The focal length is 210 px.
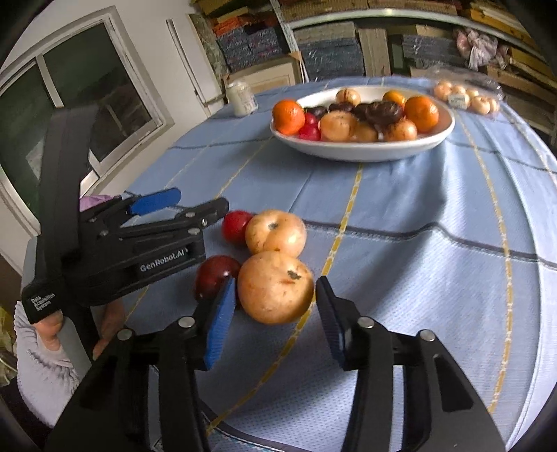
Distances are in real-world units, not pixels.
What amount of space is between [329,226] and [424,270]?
0.084m

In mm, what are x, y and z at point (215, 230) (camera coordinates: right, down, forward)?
(-62, 1, 217)

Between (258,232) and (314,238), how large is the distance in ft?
0.155

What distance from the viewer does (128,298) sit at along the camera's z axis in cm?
19.0

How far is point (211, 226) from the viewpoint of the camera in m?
0.224

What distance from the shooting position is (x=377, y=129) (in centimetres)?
19.8

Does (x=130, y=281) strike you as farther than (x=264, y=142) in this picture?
No

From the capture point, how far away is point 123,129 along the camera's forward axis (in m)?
1.042

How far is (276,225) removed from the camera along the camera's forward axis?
0.499ft

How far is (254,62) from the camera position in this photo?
125.9 centimetres

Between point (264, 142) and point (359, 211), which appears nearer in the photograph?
point (359, 211)

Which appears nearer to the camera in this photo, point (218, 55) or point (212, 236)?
point (212, 236)

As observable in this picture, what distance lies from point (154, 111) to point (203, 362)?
1.620 m

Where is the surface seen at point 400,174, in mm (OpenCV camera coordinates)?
(126, -55, 184)

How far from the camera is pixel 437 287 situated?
0.107 meters

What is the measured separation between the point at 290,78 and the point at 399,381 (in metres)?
1.493

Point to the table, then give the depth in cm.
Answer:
[417, 278], 11.1 cm

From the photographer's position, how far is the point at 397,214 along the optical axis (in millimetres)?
157
